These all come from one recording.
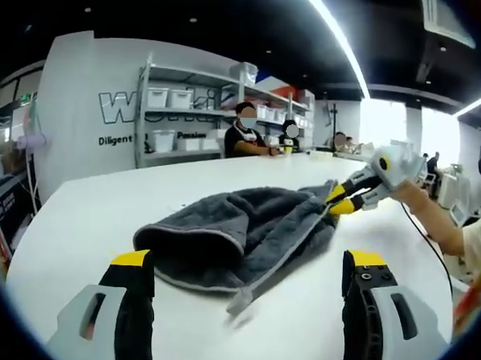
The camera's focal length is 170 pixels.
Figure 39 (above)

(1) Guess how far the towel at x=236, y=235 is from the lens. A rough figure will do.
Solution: 19 cm
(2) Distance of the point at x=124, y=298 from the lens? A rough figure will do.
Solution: 6 cm
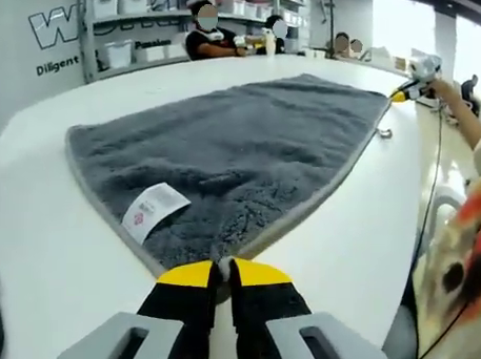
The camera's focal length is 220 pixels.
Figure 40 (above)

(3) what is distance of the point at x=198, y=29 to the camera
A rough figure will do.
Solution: 166 cm
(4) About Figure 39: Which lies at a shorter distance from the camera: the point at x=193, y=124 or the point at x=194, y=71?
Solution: the point at x=194, y=71
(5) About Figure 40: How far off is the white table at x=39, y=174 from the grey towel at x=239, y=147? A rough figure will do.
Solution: 26 cm
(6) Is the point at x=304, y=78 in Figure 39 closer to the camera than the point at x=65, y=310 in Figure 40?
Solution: no
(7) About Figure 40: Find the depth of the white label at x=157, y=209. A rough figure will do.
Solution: 14 cm
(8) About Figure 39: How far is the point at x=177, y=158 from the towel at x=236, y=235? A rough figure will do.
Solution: 262 cm
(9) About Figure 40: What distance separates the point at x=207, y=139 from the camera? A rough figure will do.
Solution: 27 cm
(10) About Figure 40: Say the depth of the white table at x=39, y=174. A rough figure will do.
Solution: 20 cm
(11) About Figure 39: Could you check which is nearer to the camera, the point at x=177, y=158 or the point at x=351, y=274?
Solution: the point at x=351, y=274
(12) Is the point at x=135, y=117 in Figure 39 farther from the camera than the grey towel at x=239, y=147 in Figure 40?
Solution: yes
